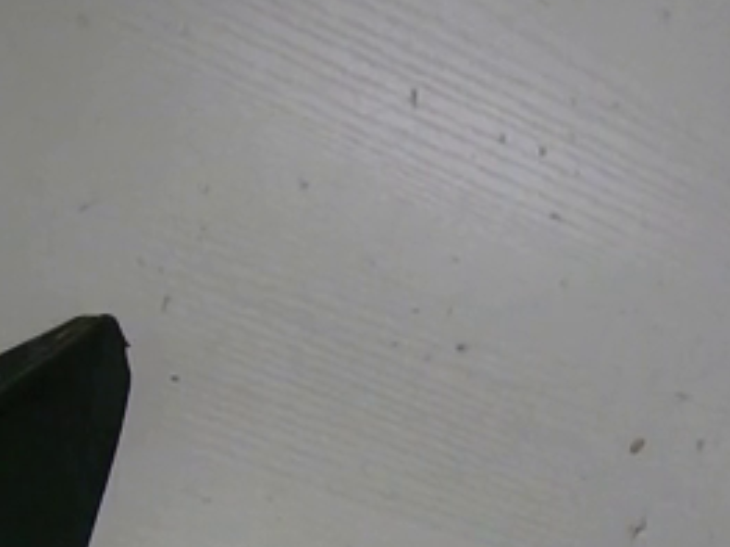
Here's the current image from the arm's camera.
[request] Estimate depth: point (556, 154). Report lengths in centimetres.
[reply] 32.2 cm
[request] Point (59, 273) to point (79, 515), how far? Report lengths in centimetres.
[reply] 14.7 cm
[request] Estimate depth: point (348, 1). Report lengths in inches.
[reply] 11.7 in
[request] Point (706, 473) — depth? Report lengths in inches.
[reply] 13.8 in
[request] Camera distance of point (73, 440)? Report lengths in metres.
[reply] 0.139 m
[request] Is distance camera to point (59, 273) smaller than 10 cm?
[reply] no
